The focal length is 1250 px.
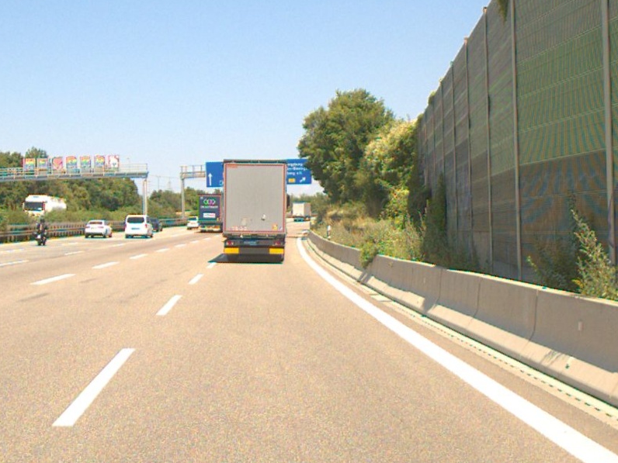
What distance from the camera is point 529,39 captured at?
18890mm

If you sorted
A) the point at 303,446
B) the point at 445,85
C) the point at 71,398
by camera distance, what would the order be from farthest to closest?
1. the point at 445,85
2. the point at 71,398
3. the point at 303,446

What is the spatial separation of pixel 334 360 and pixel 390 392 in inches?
109

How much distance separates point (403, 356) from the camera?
49.3 ft

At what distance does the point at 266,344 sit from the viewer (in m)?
16.3

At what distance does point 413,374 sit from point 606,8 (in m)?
5.43

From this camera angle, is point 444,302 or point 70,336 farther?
point 444,302

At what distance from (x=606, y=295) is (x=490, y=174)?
433 inches

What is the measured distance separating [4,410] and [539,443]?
4.38 metres

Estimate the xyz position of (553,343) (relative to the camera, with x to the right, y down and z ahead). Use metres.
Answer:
(2.65, 1.16, 13.69)

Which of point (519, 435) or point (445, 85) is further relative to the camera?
point (445, 85)

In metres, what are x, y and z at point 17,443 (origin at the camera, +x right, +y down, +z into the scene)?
(-2.08, 1.44, 8.88)

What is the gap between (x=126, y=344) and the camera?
16266mm

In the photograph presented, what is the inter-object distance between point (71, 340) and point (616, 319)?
782cm

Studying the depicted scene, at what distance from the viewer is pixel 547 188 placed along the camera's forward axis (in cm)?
1832

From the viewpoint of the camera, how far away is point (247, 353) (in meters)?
15.1

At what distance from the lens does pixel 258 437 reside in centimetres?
910

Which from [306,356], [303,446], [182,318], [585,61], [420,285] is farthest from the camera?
[420,285]

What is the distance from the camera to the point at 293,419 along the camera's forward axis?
10.0m

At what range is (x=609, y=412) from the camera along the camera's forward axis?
34.9 feet

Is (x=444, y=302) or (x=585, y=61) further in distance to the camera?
(x=444, y=302)

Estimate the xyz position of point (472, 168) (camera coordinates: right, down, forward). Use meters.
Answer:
(3.57, -1.30, 27.56)

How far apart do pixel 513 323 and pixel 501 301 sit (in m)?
0.99
